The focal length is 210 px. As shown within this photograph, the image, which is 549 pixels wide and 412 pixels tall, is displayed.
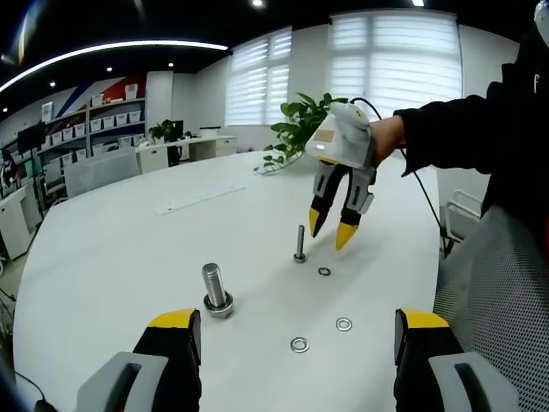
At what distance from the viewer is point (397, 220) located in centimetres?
46.8

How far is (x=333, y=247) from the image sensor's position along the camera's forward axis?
361 millimetres

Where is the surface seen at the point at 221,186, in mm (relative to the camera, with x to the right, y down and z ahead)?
(-178, -66, 694)

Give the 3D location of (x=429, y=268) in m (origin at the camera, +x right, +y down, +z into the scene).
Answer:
(0.270, 0.106, 0.287)

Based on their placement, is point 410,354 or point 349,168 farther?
point 349,168

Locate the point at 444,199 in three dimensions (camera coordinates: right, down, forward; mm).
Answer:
(1795, -106, 1727)

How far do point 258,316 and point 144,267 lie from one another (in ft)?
0.69

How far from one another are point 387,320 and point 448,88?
255.8cm

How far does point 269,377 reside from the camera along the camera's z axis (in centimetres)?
14.9

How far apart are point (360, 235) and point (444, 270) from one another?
0.610 feet

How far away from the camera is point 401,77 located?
1793mm

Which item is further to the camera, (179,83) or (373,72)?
(179,83)

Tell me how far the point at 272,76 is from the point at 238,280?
3755 mm

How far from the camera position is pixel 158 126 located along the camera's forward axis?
309.6cm

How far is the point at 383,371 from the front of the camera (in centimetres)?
14.0

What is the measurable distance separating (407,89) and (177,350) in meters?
2.70

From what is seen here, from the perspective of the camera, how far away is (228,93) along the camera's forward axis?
4.17 m

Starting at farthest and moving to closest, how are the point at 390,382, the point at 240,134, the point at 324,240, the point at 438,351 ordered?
the point at 240,134 → the point at 324,240 → the point at 390,382 → the point at 438,351

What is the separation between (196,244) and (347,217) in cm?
26.3

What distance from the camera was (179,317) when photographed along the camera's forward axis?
0.301 ft

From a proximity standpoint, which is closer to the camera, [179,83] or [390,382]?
[390,382]

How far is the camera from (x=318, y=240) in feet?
1.26

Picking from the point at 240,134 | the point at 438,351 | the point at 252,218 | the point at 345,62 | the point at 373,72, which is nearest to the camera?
the point at 438,351
